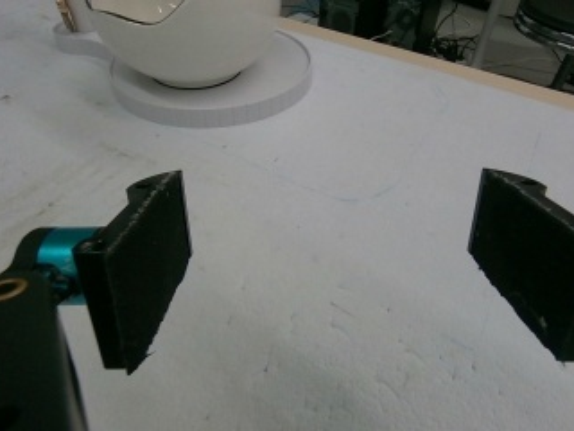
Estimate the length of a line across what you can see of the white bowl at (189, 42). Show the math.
True size ≈ 11.0 cm
Edge pixels: (104, 43), (268, 43)
Size in pixels = 268 − 104 = 164 px
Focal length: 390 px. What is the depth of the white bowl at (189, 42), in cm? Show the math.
Distance = focal length × true size ÷ size in pixels = 390 × 11.0 ÷ 164 = 26.2 cm
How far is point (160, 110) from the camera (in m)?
0.273
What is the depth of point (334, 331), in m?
0.174
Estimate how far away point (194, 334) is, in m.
0.170
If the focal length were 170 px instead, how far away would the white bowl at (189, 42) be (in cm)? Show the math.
Distance = focal length × true size ÷ size in pixels = 170 × 11.0 ÷ 164 = 11.4 cm
